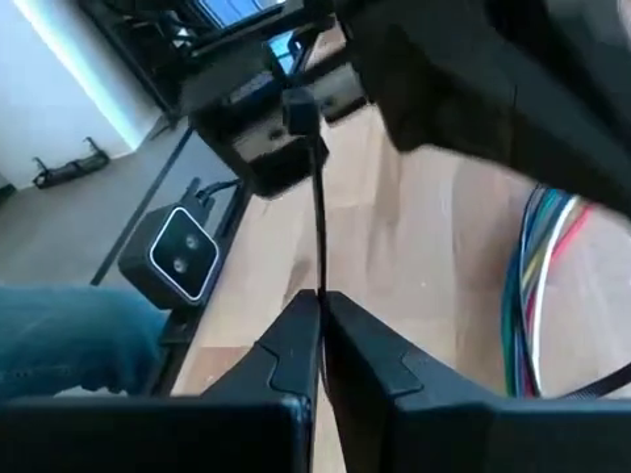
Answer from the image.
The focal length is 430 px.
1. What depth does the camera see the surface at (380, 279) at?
21.3 centimeters
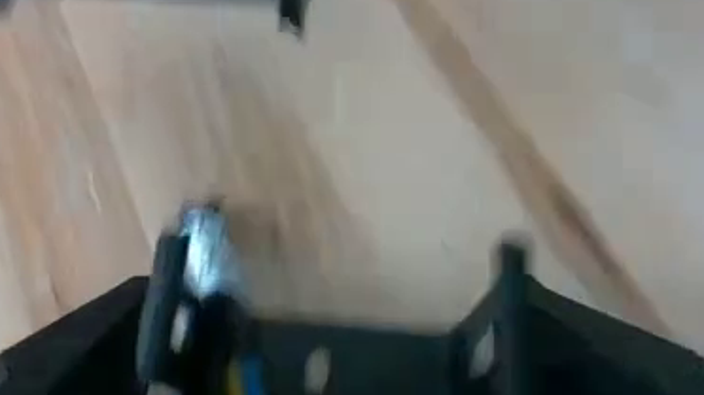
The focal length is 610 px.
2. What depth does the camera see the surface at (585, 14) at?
16.4 centimeters
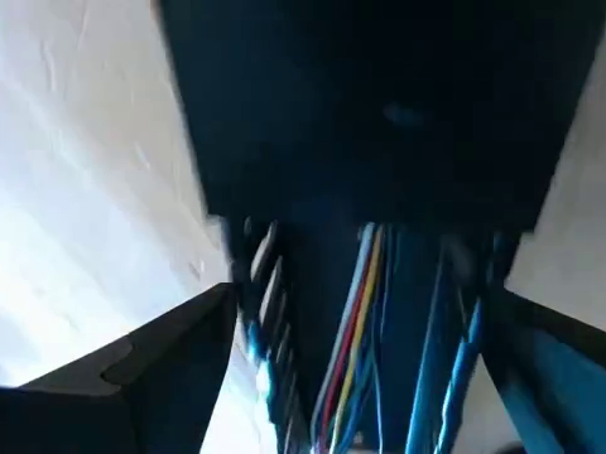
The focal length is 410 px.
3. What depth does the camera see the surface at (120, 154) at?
12.4 centimeters
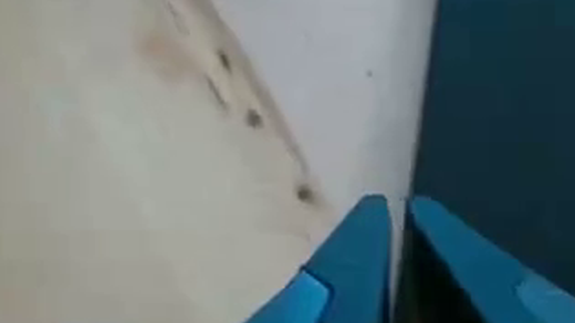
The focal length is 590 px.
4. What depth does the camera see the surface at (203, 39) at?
18.1 centimeters
